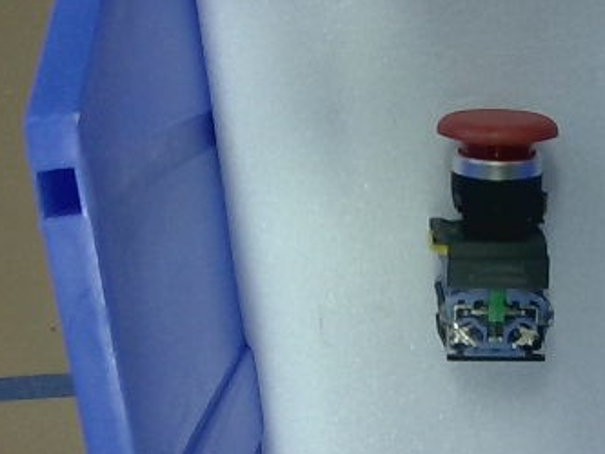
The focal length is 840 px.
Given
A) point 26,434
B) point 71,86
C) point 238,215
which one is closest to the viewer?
point 71,86

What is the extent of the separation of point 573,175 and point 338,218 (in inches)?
3.24

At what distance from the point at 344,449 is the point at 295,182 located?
99mm

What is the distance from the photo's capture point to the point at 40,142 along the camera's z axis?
0.612 feet

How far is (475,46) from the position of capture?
0.899 ft

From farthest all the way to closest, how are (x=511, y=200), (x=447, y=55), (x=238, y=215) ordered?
(x=238, y=215) > (x=447, y=55) > (x=511, y=200)

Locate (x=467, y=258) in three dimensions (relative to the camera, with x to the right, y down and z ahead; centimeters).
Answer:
(5.2, 1.0, 26.0)

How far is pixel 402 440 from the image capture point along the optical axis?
1.009 feet

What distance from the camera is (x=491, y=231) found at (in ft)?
0.850

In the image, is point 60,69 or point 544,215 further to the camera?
point 544,215

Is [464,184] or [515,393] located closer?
[464,184]

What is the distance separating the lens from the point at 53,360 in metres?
0.349

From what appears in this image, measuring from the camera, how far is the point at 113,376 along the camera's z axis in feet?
0.654

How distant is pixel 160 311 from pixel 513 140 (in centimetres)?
11.2

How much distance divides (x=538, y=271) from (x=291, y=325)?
0.091 meters

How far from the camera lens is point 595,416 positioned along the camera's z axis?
29.8 centimetres

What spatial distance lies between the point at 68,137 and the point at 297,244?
122 mm

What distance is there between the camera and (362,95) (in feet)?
0.924

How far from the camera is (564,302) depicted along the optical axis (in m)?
0.290

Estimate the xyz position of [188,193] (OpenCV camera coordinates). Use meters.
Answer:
(-0.034, -0.010, 0.259)

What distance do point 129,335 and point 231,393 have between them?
3.08 inches

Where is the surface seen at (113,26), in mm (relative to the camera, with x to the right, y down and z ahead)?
(-46, -49, 212)

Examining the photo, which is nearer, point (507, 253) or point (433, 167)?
point (507, 253)
